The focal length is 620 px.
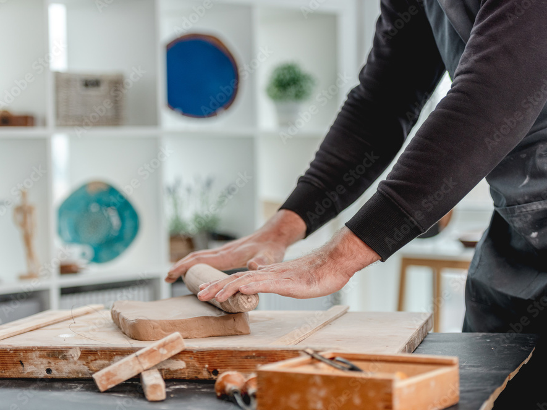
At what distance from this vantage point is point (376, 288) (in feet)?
11.2

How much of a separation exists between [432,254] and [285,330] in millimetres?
2184

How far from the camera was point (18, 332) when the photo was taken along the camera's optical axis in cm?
95

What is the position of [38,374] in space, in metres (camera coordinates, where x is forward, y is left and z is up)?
(0.86, 0.32, -0.23)

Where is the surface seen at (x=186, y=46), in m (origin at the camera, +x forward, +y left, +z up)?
(2.79, 0.39, 0.71)

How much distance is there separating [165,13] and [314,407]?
253cm

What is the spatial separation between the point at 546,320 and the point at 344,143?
478 millimetres

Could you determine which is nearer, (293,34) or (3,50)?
(3,50)

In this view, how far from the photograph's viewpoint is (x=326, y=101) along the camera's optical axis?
325cm

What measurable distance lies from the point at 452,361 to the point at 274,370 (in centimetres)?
19

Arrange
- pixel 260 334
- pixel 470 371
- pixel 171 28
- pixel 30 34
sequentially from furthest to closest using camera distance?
pixel 171 28 → pixel 30 34 → pixel 260 334 → pixel 470 371

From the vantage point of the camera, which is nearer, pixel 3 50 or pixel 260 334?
pixel 260 334

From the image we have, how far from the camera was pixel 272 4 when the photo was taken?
285cm

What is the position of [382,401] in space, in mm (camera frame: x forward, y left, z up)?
(591, -103, -186)

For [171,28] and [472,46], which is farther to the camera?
[171,28]

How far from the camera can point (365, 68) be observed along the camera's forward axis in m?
1.27

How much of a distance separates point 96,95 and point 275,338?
1.85 meters

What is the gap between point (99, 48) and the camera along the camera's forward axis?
268cm

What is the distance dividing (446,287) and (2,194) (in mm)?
2294

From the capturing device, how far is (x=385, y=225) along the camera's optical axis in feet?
2.70

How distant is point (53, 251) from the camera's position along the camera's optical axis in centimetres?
235

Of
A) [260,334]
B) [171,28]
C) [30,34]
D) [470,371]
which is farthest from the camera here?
[171,28]

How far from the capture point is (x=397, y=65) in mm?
1210
